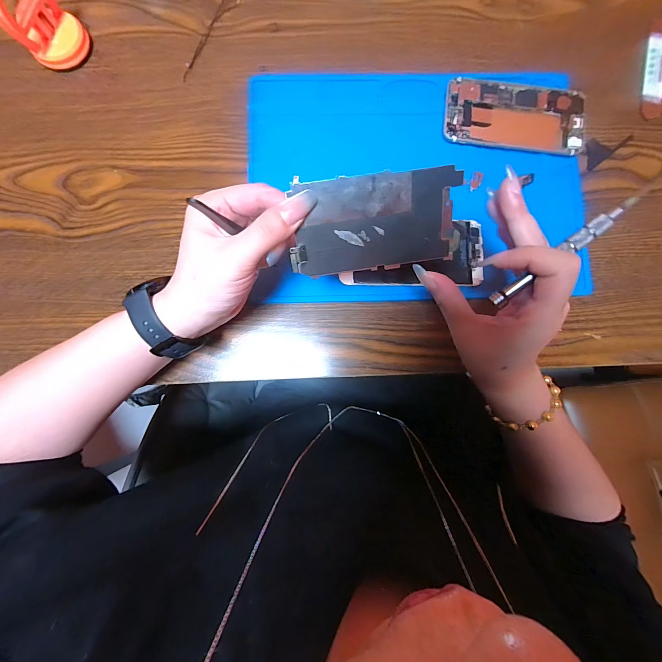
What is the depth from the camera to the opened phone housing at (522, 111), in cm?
30.3
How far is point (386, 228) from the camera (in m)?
0.20
